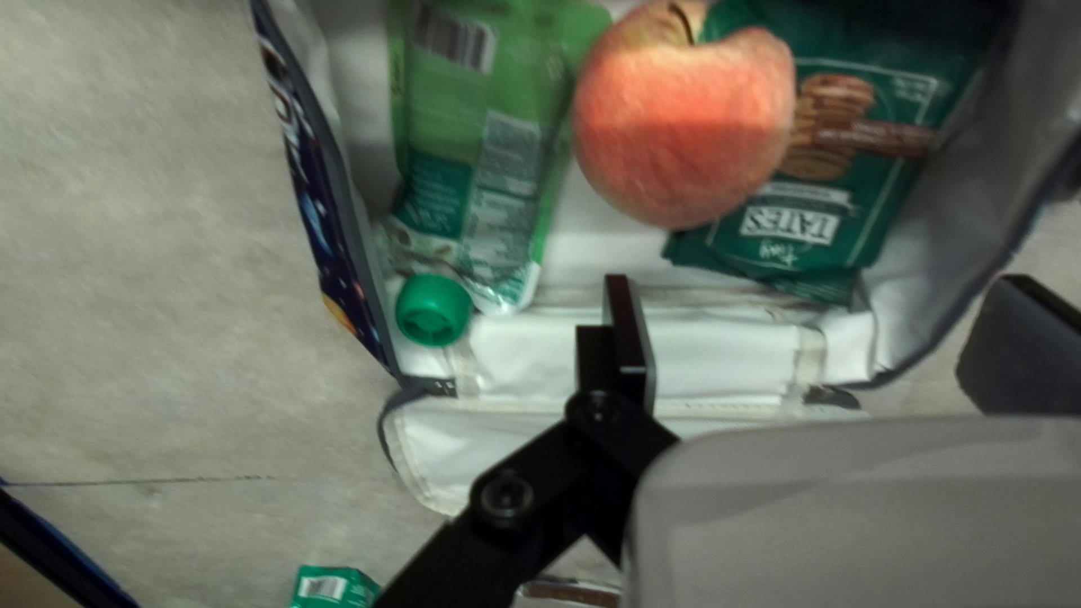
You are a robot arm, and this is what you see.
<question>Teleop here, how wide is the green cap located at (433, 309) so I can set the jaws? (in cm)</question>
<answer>I'd say 3.2 centimeters.</answer>
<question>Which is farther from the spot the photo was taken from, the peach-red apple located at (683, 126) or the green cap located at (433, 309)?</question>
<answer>Looks like the green cap.</answer>
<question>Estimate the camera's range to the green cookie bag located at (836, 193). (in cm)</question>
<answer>I'd estimate 23.7 centimeters.</answer>
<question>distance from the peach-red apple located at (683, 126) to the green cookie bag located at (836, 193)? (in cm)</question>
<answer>~9.7 centimeters</answer>
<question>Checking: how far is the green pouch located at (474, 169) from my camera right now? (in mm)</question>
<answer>233 millimeters from the camera.</answer>
